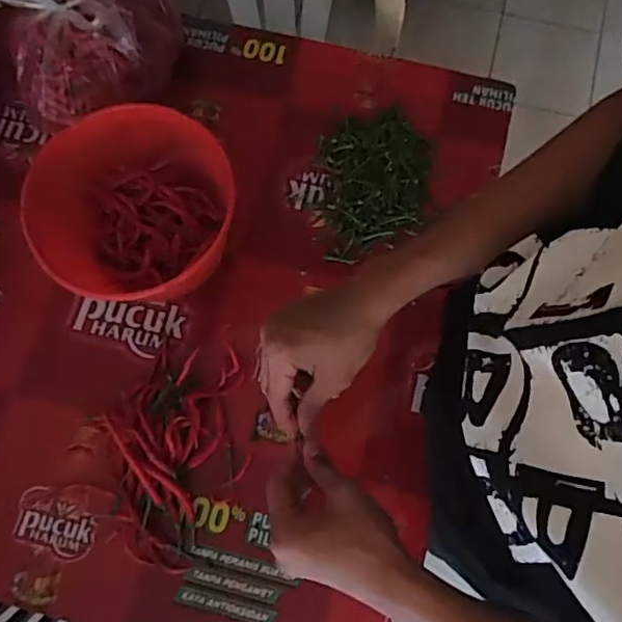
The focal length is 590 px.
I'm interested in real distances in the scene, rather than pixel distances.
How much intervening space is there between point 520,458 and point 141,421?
0.46 metres

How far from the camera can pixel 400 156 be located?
79.1 centimetres

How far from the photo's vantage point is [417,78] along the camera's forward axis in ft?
2.71

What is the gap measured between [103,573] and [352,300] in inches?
18.38

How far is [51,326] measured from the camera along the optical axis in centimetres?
77.9

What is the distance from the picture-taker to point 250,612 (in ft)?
2.17

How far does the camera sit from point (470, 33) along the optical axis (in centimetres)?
176.9

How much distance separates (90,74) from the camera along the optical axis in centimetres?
75.2

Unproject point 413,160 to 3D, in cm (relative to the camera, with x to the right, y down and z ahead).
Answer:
(14.0, -20.5, 79.3)

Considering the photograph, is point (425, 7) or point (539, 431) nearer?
point (539, 431)

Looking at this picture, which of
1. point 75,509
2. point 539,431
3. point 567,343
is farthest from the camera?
point 75,509

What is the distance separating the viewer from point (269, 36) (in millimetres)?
864

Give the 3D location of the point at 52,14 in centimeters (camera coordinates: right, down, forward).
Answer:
(-32.1, -37.0, 74.4)

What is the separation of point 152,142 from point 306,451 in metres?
0.45

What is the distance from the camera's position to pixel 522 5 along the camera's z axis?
177.7 cm

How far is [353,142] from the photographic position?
0.79 metres

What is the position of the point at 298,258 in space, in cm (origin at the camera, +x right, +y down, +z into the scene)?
(-1.6, -7.0, 77.5)

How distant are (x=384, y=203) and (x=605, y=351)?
1.780 ft

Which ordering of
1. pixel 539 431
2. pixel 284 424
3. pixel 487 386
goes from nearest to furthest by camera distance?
1. pixel 539 431
2. pixel 487 386
3. pixel 284 424

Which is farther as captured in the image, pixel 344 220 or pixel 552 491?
pixel 344 220

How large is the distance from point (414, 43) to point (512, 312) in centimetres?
160.0

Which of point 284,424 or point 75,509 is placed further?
point 75,509

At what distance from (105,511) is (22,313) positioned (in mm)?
285
